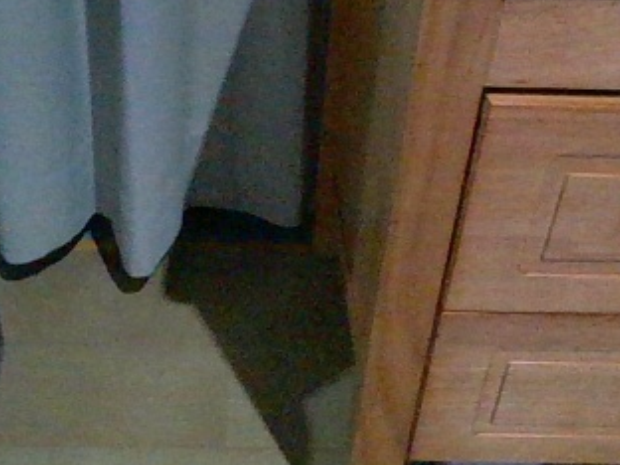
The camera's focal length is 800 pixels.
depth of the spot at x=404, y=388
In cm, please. 53.0
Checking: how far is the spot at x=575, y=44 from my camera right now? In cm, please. 38.8
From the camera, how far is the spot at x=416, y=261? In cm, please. 46.1
